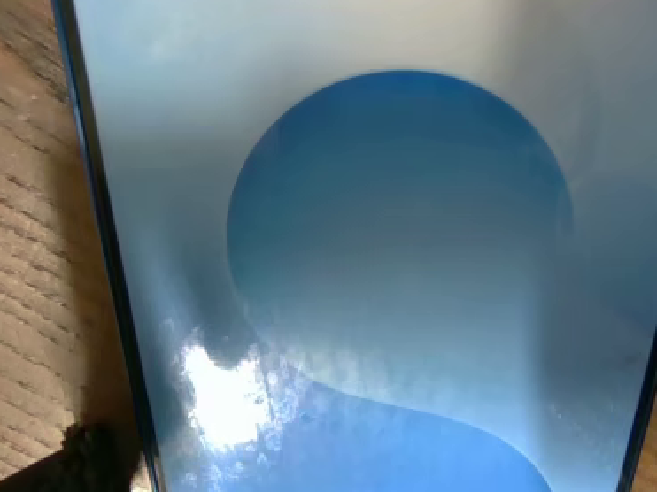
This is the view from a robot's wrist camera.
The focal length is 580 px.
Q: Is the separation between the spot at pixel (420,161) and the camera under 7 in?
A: Yes.
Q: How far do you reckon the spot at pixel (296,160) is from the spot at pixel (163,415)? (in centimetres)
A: I'd say 4.6 cm.
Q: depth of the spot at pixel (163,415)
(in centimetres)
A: About 9.1 cm.
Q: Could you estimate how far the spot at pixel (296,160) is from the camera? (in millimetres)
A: Roughly 74 mm.
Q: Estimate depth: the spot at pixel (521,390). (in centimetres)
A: Estimated at 8.5 cm.
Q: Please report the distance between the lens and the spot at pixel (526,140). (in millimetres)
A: Around 72 mm.
